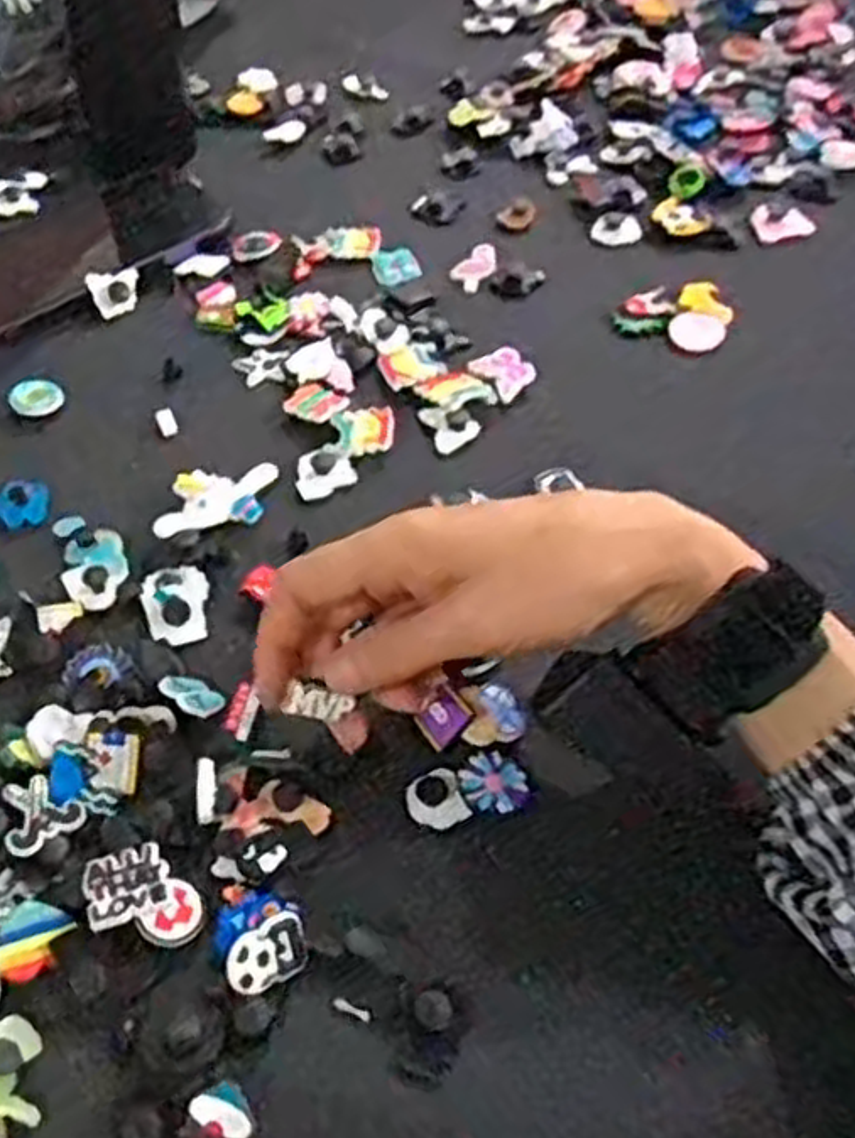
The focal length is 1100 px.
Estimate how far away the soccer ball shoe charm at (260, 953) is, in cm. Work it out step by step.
Edge pixels: (224, 975), (306, 936)
Real size ≈ 3.0 cm
Apparent size = sqrt((306 - 224)^2 + (975 - 936)^2) = 91 px
Distance from the camera = focal length * real size / apparent size = 1100 * 3.0 / 91 = 36.3 cm
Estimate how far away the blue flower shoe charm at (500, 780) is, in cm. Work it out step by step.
Edge pixels: (458, 784), (531, 785)
Real size ≈ 2.7 cm
Apparent size = sqrt((531 - 458)^2 + (785 - 784)^2) = 73 px
Distance from the camera = focal length * real size / apparent size = 1100 * 2.7 / 73 = 40.7 cm
